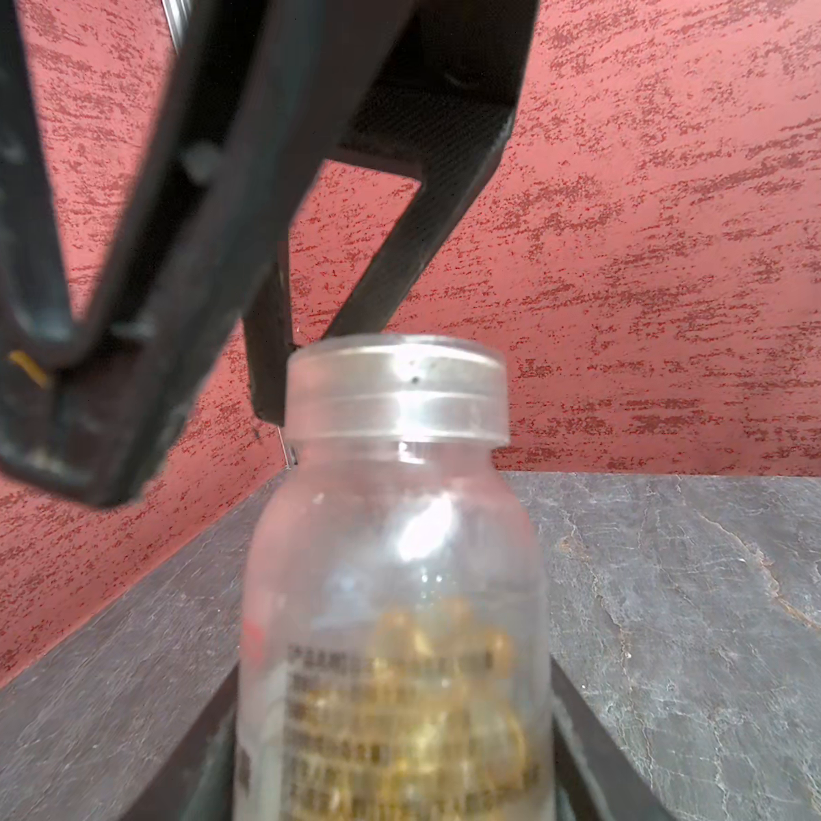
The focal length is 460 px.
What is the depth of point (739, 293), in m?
0.49
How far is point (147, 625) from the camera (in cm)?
45.0
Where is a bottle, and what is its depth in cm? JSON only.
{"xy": [395, 694], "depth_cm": 5.6}
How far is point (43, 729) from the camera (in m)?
0.36
